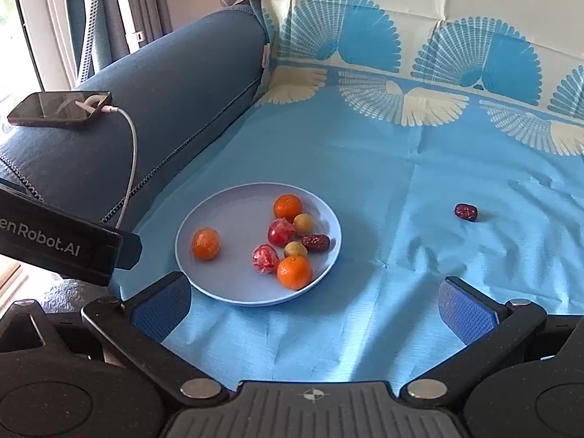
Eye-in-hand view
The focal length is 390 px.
Query: Hey, how wide's the pale blue plate located at x=240, y=212 in centimeters? No need to be exact.
Result: 20 cm.
Query: Between the pale blue plate located at x=240, y=212 and the small round orange fruit located at x=205, y=245, which is nearer the lens?
Result: The small round orange fruit.
Query: I need the actual distance from the pale blue plate located at x=240, y=212 to the small round orange fruit located at x=205, y=245, not the on-screen one. Answer in centimeters. No need to be exact.
Result: 8 cm.
